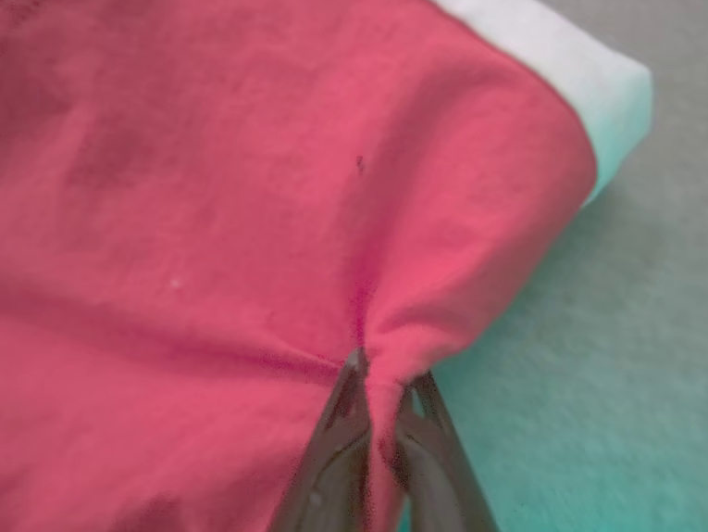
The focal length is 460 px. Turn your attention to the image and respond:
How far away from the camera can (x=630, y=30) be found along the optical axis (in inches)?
5.23

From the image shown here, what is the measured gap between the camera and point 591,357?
0.307ft

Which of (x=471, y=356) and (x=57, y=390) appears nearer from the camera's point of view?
(x=471, y=356)

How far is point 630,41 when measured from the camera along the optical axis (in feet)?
0.429

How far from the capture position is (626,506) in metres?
0.080

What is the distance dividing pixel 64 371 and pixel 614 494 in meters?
0.150

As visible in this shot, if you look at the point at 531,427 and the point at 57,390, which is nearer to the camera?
the point at 531,427

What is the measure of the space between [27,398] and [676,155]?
0.190 m

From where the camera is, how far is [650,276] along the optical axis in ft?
0.320

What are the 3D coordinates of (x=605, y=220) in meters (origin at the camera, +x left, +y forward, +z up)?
(-0.060, 0.107, 0.011)

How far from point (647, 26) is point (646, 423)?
11.3 centimetres

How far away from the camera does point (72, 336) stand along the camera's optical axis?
14.4 centimetres

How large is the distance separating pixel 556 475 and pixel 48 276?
0.155 m

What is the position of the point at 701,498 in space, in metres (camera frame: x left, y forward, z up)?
(-0.066, 0.077, -0.044)

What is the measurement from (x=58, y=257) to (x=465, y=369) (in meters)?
0.129

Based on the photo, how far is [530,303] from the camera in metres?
0.102

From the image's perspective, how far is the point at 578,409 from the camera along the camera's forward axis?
90 mm

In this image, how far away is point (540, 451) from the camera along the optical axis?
0.089 m

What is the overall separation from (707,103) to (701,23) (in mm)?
31

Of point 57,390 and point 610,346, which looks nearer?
point 610,346

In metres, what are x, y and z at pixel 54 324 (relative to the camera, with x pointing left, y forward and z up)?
(0.095, 0.147, -0.019)
